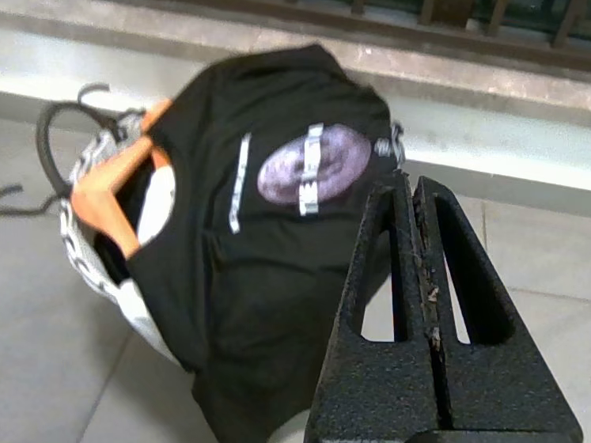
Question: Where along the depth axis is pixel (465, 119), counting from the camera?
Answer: Maybe 0.951 meters.

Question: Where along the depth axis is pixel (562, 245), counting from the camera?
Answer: Maybe 0.982 meters.

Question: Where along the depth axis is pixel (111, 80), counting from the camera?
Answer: Maybe 1.082 meters.

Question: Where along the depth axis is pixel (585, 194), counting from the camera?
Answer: Maybe 0.996 meters.

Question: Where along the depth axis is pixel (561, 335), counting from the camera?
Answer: Maybe 0.852 meters.

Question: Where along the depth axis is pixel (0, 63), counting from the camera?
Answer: Maybe 1.116 meters.

